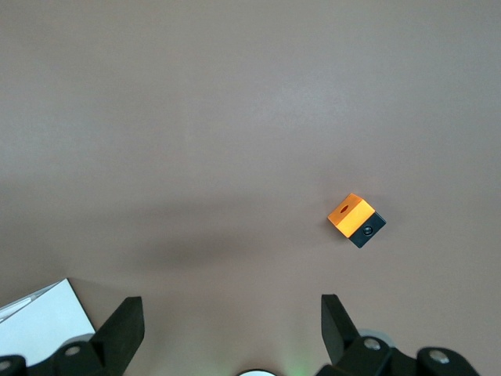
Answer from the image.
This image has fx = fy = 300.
<question>How much farther forward along the tool axis is the orange cube at (356, 219) than the fingertips?</question>
<answer>about 390 mm</answer>
<question>In the photo, does the orange cube at (356, 219) appear to the left of the hand? (yes/no)</question>
<answer>no</answer>
